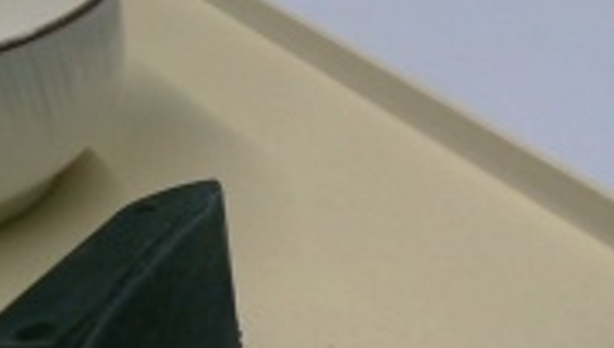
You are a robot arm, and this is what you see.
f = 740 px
Let me know the depth of the spot at pixel (527, 80). [m] Answer in a sentence. -> From where the picture was taken, the spot at pixel (527, 80) is about 0.29 metres away.
Let me know the depth of the spot at pixel (121, 301). [m] Answer in a sentence. -> From where the picture was taken, the spot at pixel (121, 301) is about 0.07 metres away.
Let me know the depth of the spot at pixel (42, 145). [m] Answer in a sentence. -> From where the picture was taken, the spot at pixel (42, 145) is about 0.20 metres away.
Let me know the depth of the spot at pixel (475, 59). [m] Answer in a sentence. -> From where the picture was taken, the spot at pixel (475, 59) is about 0.31 metres away.
